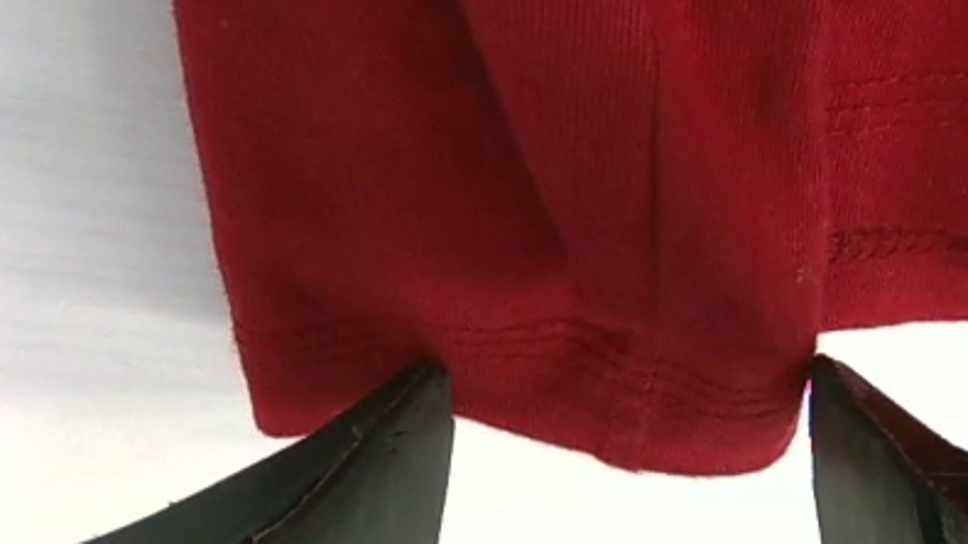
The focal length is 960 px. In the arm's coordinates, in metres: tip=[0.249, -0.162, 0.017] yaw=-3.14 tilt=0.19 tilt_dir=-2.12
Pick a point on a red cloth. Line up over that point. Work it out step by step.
Red cloth: at (653, 28)
Going straight down, the gripper lands at: (626, 386)
Error right in the picture ≈ 0.004 m
Error up in the picture ≈ 0.061 m
Picture right, in the arm's axes = (cos(yaw), sin(yaw)) = (cos(-3.14), sin(-3.14)) = (-1.000, -0.002)
Picture up, in the arm's axes = (-sin(yaw), cos(yaw)) = (0.002, -1.000)
Move = error right * picture right + error up * picture up = 0.004 * (-1.000, -0.002) + 0.061 * (0.002, -1.000) = (-0.004, -0.061) m
Target = tip + move = (0.249, -0.162) + (-0.004, -0.061) = (0.245, -0.223) m
Length of the move = sqrt((-0.004)^2 + (-0.061)^2) = 0.061 m
Lined up before the move (within 0.02 m)? 0.061 >= 0.02, so no
